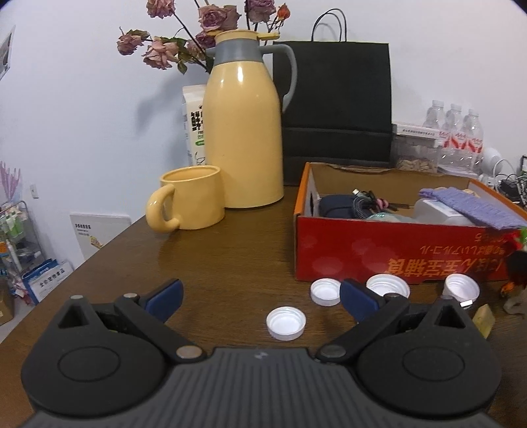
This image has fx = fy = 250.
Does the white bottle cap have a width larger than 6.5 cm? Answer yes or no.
no
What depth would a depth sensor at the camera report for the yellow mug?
~33.2 cm
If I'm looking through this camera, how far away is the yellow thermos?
~36.5 cm
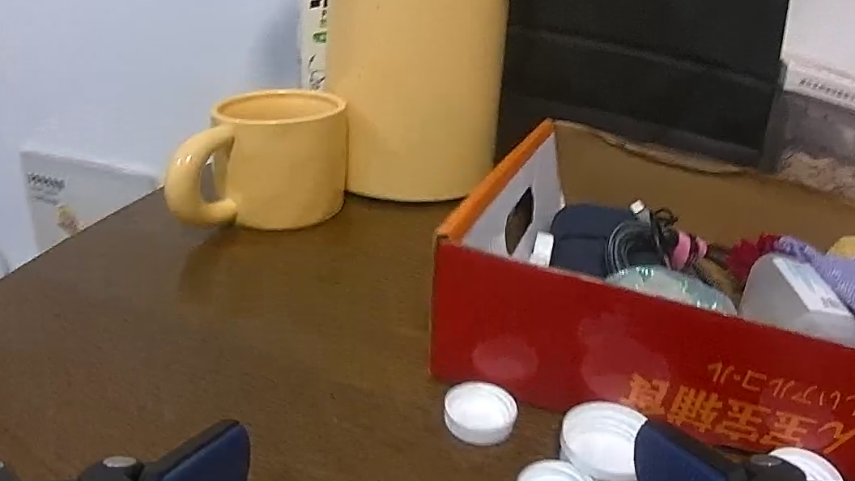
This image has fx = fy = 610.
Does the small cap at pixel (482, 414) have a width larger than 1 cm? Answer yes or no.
yes
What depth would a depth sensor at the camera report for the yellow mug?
~37.0 cm
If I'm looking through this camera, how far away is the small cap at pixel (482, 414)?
~24.1 cm
